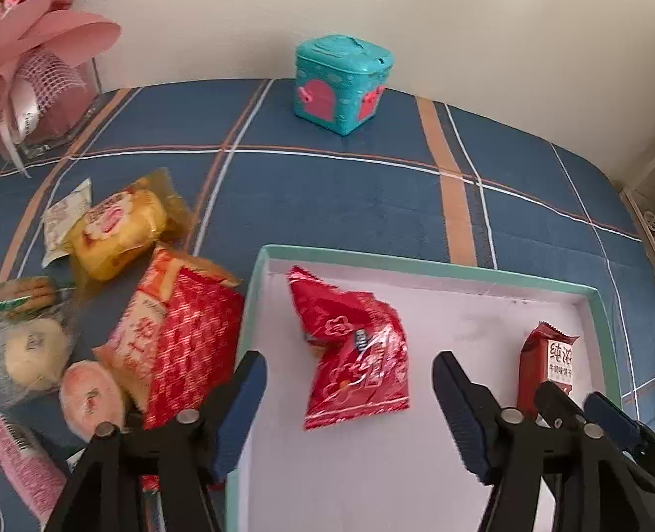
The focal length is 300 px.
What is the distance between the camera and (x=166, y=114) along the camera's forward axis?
28.1 centimetres

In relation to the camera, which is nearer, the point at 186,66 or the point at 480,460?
the point at 480,460

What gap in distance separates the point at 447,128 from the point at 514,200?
121 millimetres

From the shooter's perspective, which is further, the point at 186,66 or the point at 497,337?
the point at 186,66

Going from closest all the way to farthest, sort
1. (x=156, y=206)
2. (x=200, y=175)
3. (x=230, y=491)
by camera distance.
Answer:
(x=230, y=491), (x=156, y=206), (x=200, y=175)

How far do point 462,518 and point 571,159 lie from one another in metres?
0.524

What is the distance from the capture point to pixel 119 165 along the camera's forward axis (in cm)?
23.5

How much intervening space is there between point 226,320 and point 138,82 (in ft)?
1.321

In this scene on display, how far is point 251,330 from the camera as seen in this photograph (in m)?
0.155

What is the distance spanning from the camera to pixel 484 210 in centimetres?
24.9

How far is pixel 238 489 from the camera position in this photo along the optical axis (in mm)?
115

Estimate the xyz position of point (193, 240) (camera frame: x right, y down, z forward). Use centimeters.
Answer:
(-9.8, -1.9, 20.5)

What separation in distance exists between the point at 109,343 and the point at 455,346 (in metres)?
0.212

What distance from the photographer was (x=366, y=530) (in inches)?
4.87

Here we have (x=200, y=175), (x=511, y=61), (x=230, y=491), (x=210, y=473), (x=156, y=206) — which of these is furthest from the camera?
(x=511, y=61)

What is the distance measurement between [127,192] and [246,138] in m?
0.128

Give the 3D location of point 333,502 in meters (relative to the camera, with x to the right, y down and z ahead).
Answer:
(0.001, 0.132, 0.132)

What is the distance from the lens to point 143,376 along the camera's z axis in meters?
0.128

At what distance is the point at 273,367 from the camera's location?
169 mm

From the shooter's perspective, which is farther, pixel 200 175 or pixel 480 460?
pixel 200 175

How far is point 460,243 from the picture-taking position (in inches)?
8.98

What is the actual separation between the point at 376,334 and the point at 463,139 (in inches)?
11.18

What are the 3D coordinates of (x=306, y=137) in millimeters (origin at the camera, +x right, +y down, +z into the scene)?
(-21, -123, 271)
